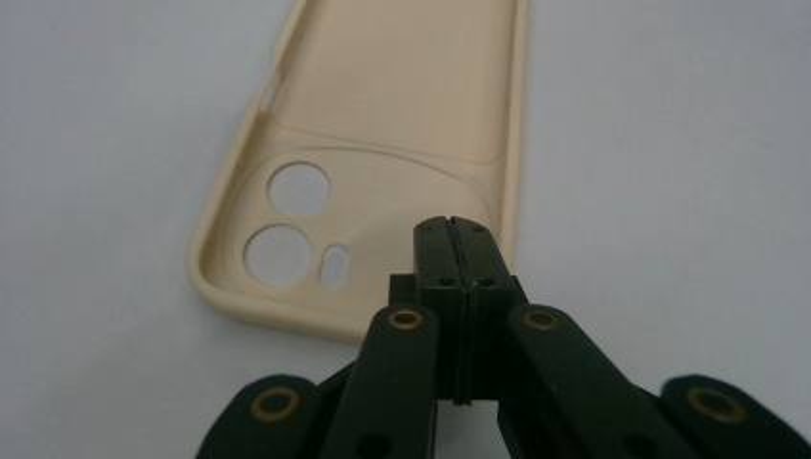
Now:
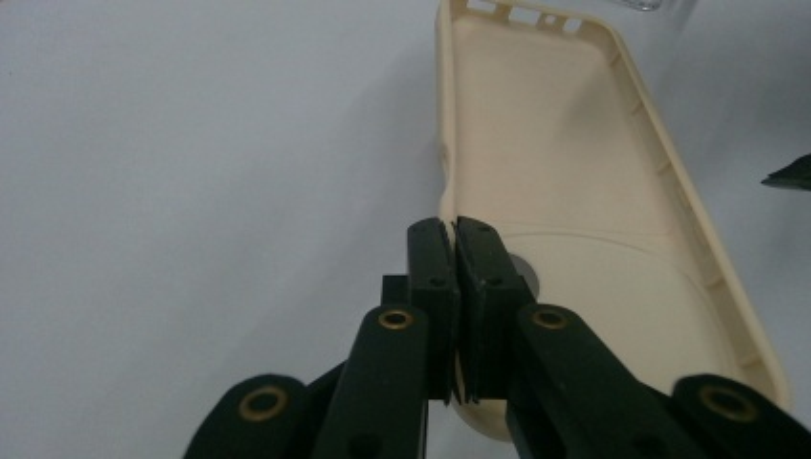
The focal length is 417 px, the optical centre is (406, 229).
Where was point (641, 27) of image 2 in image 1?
out of view
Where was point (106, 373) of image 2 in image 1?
out of view
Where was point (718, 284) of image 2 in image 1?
moved
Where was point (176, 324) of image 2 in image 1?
[73, 270]
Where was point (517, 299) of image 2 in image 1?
on the gripper
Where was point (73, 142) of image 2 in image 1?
out of view
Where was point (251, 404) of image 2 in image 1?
on the gripper
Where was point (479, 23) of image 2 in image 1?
out of view
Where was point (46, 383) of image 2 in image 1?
out of view
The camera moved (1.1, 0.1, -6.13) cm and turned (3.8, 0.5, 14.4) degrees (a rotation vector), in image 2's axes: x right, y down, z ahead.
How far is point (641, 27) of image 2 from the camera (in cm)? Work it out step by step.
Same point in image 1: out of view, so can't triangulate
Depth ≈ 24.5 cm
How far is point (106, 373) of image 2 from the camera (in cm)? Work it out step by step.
Same point in image 1: out of view, so can't triangulate
Depth ≈ 15.8 cm
